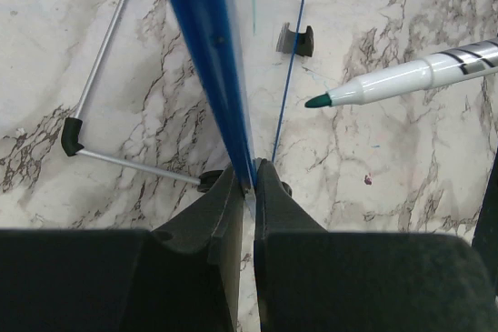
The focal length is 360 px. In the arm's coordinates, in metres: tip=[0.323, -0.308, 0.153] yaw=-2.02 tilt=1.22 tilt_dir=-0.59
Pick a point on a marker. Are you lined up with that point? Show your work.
Marker: pixel (477, 60)
Where the gripper would land if it went straight down: (193, 202)
Error right in the picture ≈ 0.039 m
Error up in the picture ≈ 0.018 m
Picture right, in the arm's axes = (cos(yaw), sin(yaw)) = (cos(-2.02), sin(-2.02)) = (-0.434, -0.901)
Picture up, in the arm's axes = (-sin(yaw), cos(yaw)) = (0.901, -0.434)
Move = error right × picture right + error up × picture up = 0.039 × (-0.434, -0.901) + 0.018 × (0.901, -0.434) = (-0.001, -0.043) m
New position = tip + move = (0.323, -0.308) + (-0.001, -0.043) = (0.322, -0.351) m
Length of the move = √((-0.001)² + (-0.043)²) = 0.043 m
Lined up (within 0.02 m)? 0.043 ≥ 0.02, so no
